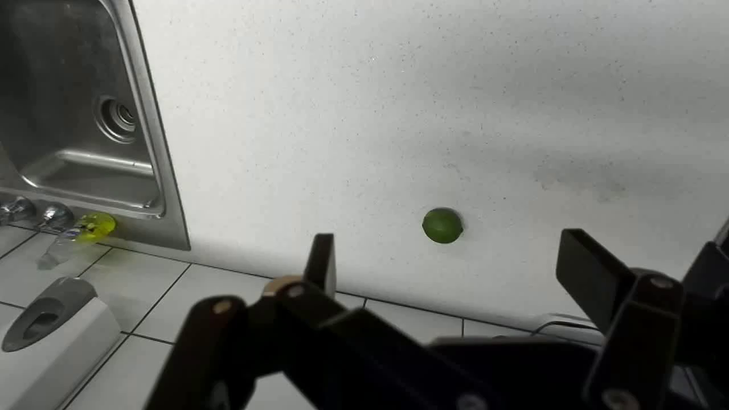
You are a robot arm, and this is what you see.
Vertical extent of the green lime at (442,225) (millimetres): 52
